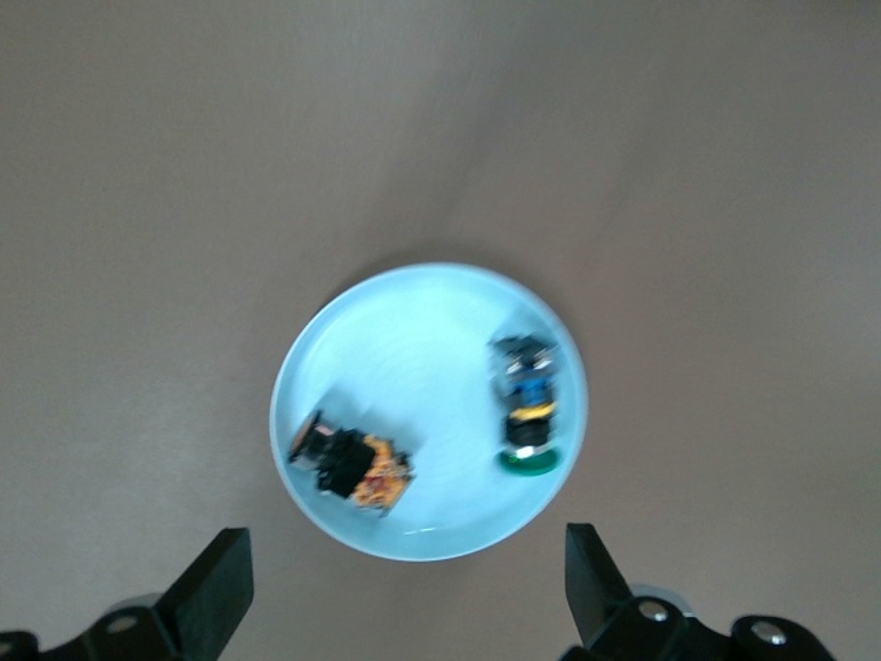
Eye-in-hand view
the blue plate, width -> It's about 18.7 cm across.
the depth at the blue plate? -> Approximately 32.0 cm.
